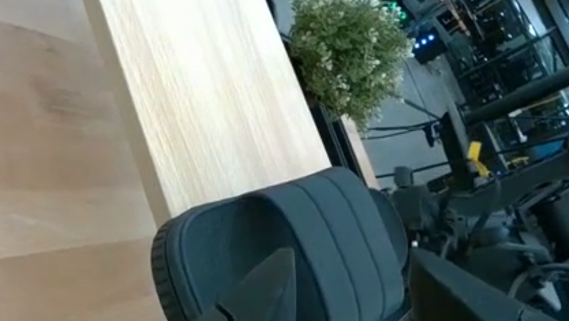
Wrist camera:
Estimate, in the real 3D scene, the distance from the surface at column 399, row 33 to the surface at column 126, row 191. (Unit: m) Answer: 0.361 m
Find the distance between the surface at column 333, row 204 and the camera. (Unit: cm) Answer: 21.5 cm
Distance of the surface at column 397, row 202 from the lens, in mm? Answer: 456 mm
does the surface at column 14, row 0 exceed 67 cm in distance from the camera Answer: No
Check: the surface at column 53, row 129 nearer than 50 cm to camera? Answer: Yes
